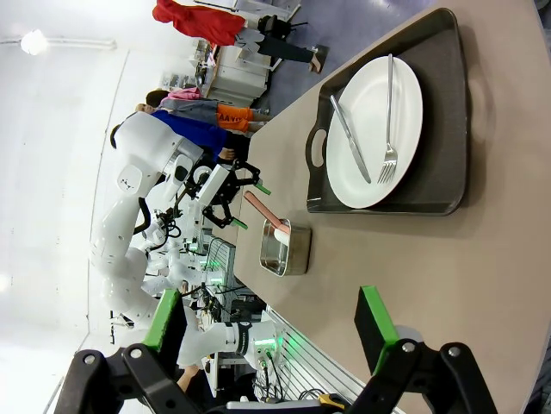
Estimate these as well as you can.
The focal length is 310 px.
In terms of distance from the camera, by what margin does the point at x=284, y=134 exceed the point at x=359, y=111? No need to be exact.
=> approximately 15 inches
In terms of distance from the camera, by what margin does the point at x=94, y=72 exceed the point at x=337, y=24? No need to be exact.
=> approximately 58 inches
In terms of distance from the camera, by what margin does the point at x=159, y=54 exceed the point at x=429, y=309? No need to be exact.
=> approximately 156 inches
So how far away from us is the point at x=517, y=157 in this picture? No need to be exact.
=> approximately 10 inches
